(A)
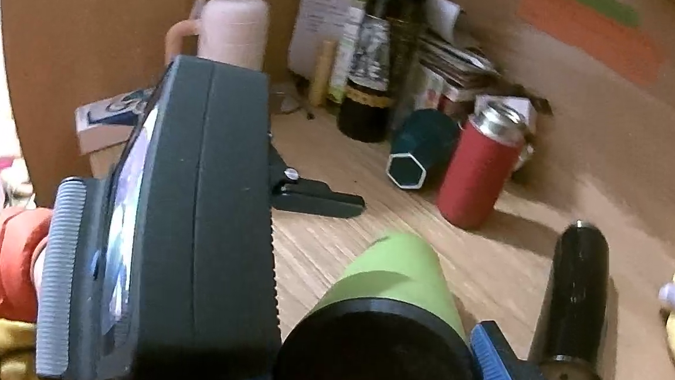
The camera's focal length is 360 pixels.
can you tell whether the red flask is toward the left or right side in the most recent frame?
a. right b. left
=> a
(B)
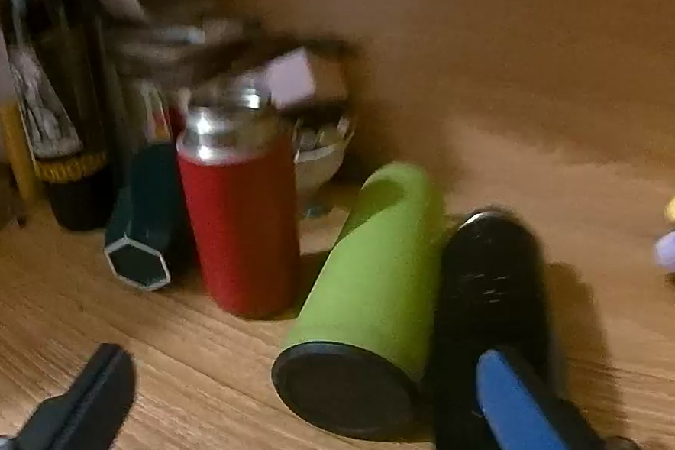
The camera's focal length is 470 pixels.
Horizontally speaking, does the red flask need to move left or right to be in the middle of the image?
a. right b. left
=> a
